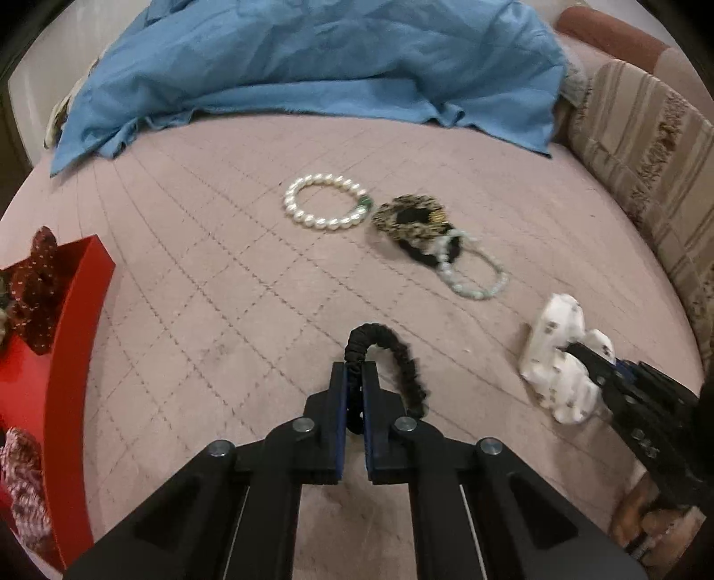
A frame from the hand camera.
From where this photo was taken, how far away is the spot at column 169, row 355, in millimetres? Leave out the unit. 131
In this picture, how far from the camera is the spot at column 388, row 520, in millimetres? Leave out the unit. 99
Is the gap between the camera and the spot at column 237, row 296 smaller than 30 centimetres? Yes.
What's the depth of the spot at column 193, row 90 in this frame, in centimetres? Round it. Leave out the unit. 28
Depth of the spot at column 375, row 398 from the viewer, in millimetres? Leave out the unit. 94
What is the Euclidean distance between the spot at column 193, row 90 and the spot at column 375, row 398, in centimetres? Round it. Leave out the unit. 49
